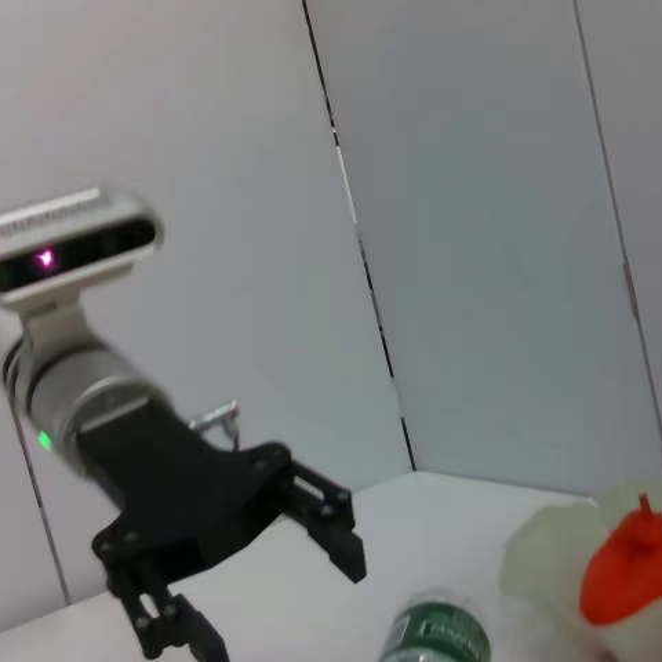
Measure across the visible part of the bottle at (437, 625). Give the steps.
Actual size ≈ 4.9 cm
Endpoints: (392, 625), (482, 625)
Size in the image = 482 - 392 = 90 px
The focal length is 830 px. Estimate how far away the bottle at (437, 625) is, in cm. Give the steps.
Distance from the camera = focal length × actual size / size in the image = 830 × 4.9 / 90 = 45.2 cm
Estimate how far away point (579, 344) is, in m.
0.739
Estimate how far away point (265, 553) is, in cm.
82.9
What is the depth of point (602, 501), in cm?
59.7
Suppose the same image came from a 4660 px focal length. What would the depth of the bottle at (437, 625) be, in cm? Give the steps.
Distance from the camera = focal length × actual size / size in the image = 4660 × 4.9 / 90 = 253.7 cm
